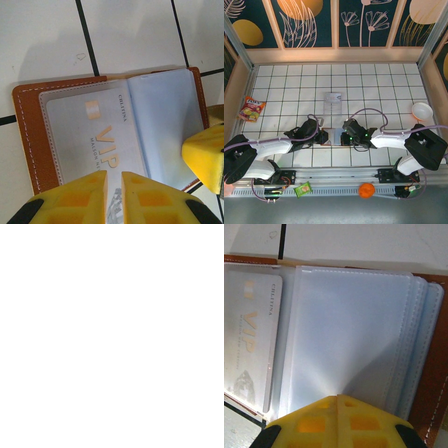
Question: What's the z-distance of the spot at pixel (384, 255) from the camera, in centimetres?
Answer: About 8.6 cm

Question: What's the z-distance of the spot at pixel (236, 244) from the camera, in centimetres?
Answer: About 13.0 cm

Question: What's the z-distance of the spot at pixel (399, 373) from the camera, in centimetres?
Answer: About 7.7 cm

